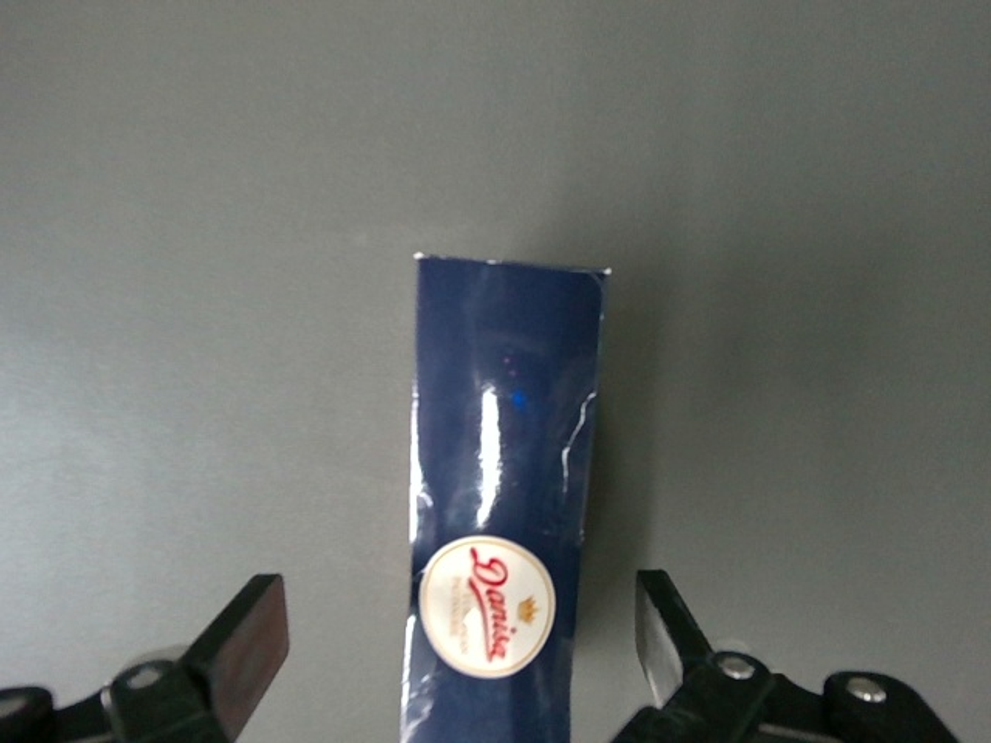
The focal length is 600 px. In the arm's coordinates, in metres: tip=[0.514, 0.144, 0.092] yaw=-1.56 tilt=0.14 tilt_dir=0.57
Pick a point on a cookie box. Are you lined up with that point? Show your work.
Cookie box: at (504, 513)
Where the gripper would land: (455, 571)
Offset right in the picture ≈ 0.014 m
Offset up in the picture ≈ 0.019 m
Picture right, in the arm's axes = (cos(yaw), sin(yaw)) = (cos(-1.56), sin(-1.56)) = (0.011, -1.000)
Picture up, in the arm's axes = (-sin(yaw), cos(yaw)) = (1.000, 0.011)
Move = offset right * picture right + offset up * picture up = 0.014 * (0.011, -1.000) + 0.019 * (1.000, 0.011) = (0.019, -0.014) m
Goal = tip + move = (0.514, 0.144) + (0.019, -0.014) = (0.533, 0.130) m
Length of the move = sqrt(0.019^2 + (-0.014)^2) = 0.024 m
Lined up (within 0.02 m)? 0.024 >= 0.02, so no
